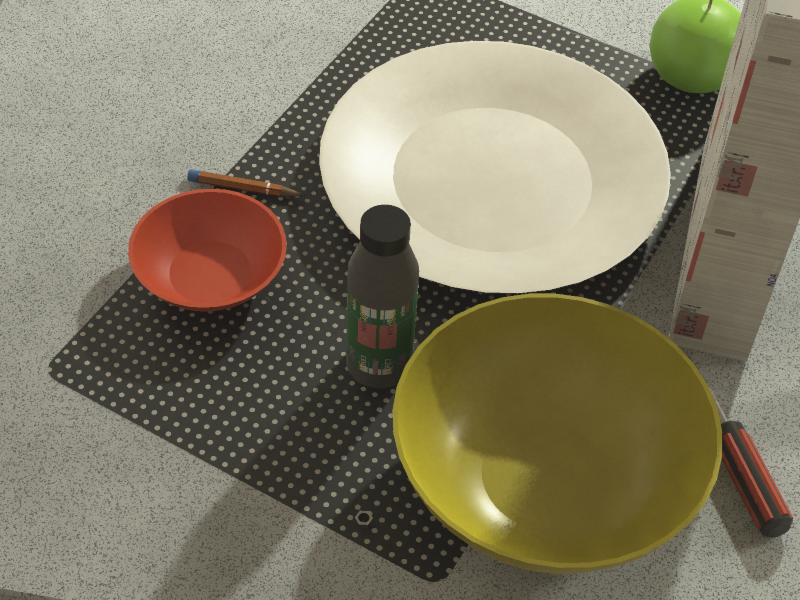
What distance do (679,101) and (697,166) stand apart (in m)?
0.07

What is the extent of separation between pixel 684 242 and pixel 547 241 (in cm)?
10.0

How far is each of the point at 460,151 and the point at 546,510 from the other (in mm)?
312

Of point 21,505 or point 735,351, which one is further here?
point 735,351

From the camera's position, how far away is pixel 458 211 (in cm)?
105.6

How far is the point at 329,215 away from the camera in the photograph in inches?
41.52

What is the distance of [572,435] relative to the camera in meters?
0.94

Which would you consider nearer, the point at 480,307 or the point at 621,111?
the point at 480,307

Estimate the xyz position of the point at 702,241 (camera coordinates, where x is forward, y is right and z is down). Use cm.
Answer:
(90.9, 18.8, -3.6)

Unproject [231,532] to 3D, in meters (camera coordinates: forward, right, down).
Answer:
(0.889, -0.102, 0.141)

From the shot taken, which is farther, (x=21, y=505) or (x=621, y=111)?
(x=621, y=111)

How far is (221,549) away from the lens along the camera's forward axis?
881 millimetres

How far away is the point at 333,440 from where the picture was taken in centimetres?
93.3

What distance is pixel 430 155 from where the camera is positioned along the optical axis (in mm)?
1091

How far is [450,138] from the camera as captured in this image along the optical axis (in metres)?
1.10

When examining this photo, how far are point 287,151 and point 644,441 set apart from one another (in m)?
0.35

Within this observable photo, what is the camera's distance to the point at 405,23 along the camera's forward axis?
1.19m
